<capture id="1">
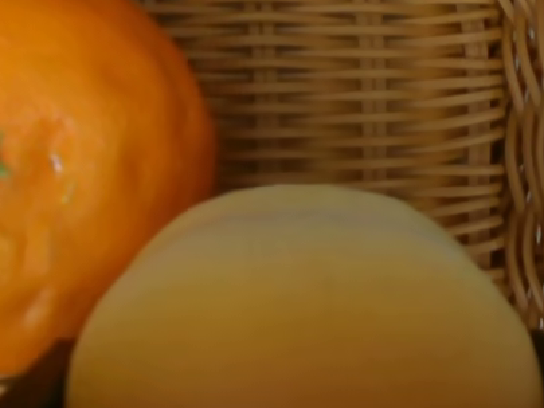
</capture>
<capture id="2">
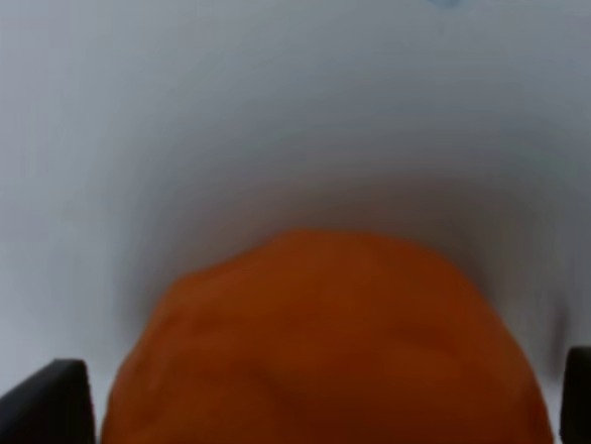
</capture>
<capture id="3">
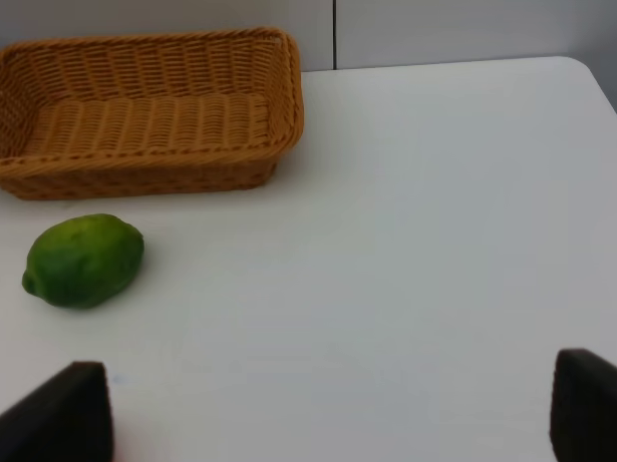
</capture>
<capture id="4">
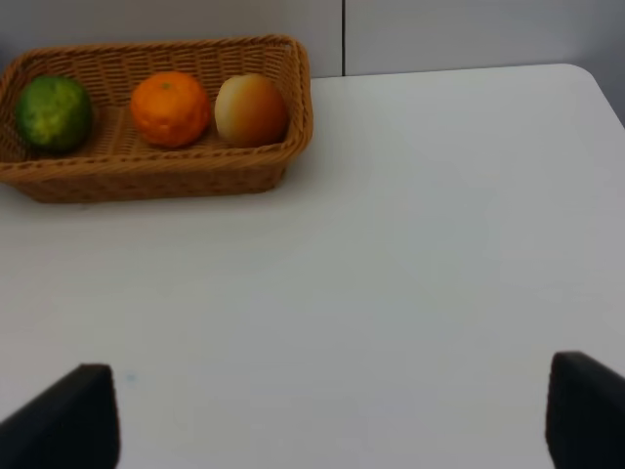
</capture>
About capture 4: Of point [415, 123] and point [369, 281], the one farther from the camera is point [415, 123].
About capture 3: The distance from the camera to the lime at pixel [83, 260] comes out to 17.1 inches.
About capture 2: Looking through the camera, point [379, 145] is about 4.4 inches away.
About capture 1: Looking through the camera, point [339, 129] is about 8.2 inches away.
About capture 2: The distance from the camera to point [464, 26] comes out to 4.0 inches.
